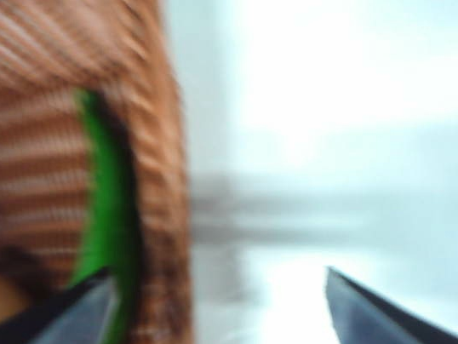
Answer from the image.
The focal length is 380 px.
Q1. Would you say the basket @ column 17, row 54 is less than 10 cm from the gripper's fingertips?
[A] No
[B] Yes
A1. [A] No

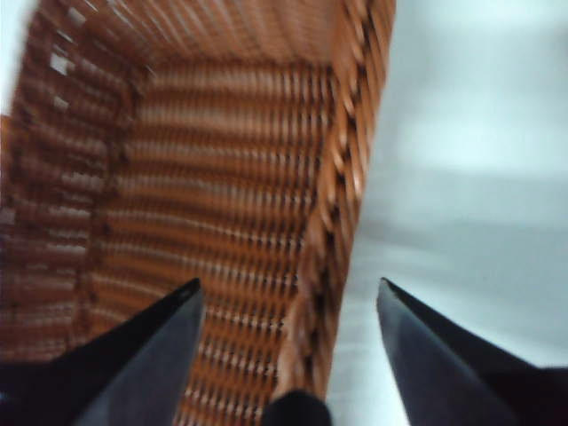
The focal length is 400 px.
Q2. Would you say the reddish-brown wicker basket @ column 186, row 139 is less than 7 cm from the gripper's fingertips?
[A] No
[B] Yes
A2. [A] No

